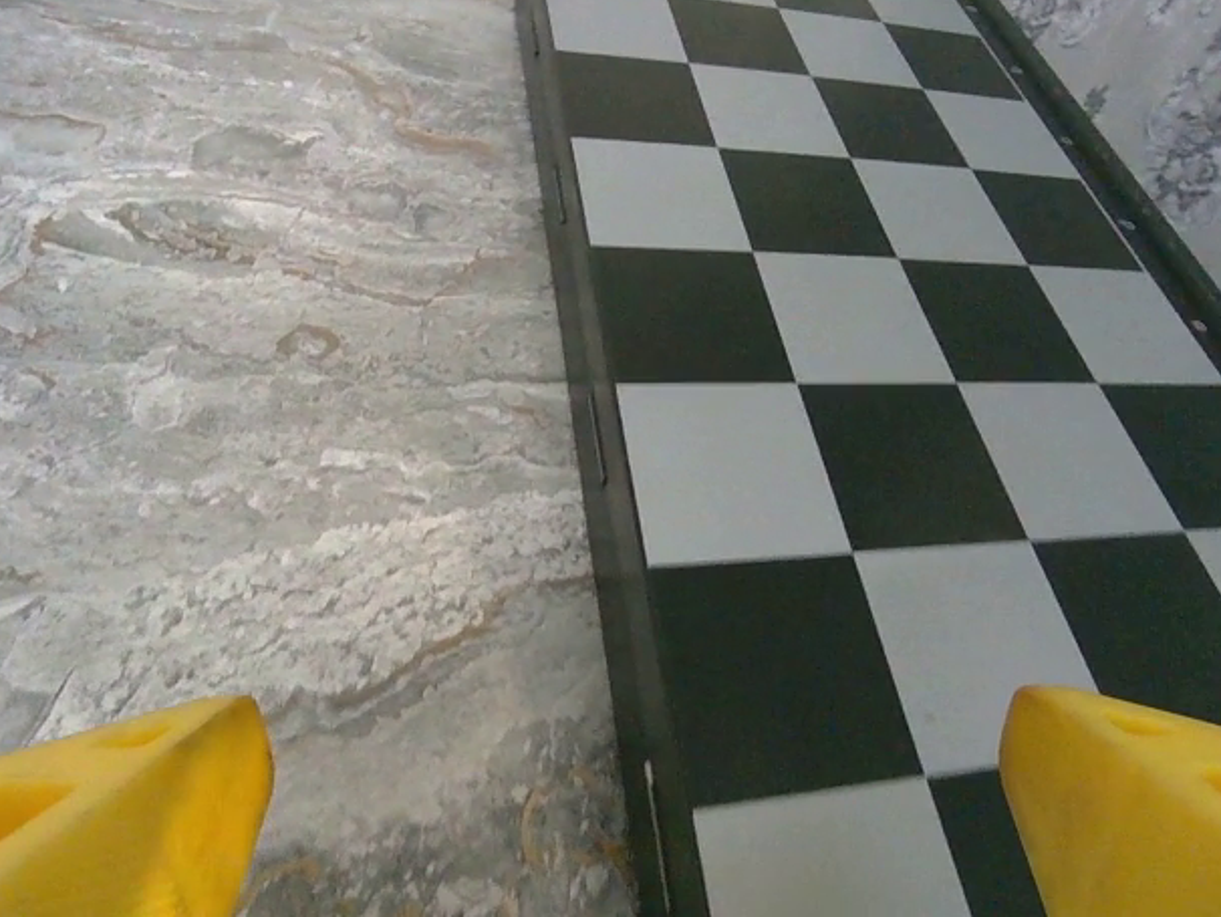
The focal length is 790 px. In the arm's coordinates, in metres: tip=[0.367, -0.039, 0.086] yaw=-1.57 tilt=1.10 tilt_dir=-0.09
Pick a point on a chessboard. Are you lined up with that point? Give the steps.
Chessboard: at (923, 454)
Spot straight below the gripper: (571, 841)
Offset right in the image: about 0.067 m
Offset up in the image: about 0.067 m
Image right, in the arm's axes = (cos(yaw), sin(yaw)) = (cos(-1.57), sin(-1.57)) = (0.001, -1.000)
Image up, in the arm's axes = (-sin(yaw), cos(yaw)) = (1.000, 0.001)
Move = offset right * image right + offset up * image up = 0.067 * (0.001, -1.000) + 0.067 * (1.000, 0.001) = (0.067, -0.067) m
Target = tip + move = (0.367, -0.039) + (0.067, -0.067) = (0.434, -0.106) m
Length of the move = sqrt(0.067^2 + (-0.067)^2) = 0.095 m
Lined up (within 0.02 m)? 0.095 >= 0.02, so no
